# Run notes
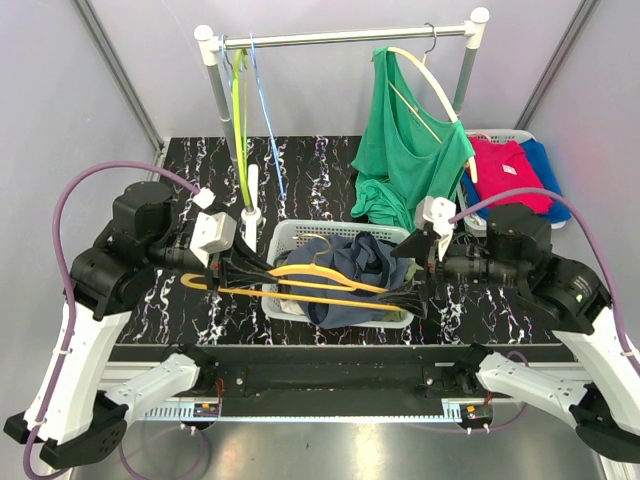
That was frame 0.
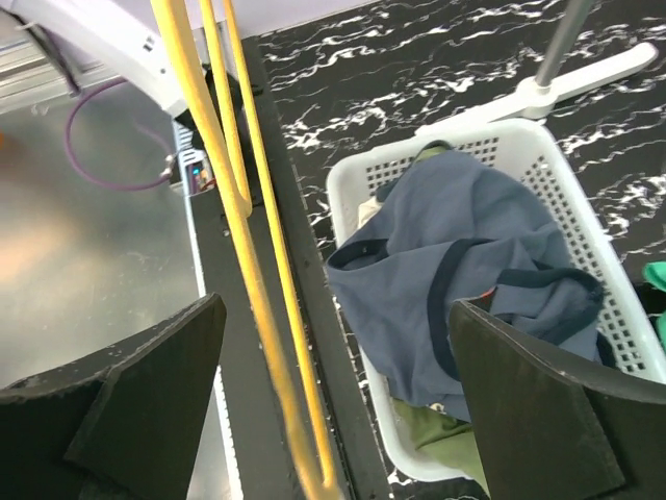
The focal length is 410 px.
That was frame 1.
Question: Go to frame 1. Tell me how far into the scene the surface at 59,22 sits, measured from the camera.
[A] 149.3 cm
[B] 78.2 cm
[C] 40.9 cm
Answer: C

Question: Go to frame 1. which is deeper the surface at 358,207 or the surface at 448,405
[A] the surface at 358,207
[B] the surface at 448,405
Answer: A

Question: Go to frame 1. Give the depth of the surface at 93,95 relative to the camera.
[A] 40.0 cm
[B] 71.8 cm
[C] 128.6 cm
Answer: B

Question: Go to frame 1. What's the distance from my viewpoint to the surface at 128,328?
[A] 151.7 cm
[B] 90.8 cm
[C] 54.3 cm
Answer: C

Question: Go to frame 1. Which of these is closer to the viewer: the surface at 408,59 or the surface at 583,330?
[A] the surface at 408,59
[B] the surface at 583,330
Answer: B

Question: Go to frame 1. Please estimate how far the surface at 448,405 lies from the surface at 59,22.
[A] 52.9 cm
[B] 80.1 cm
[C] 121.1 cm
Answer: A

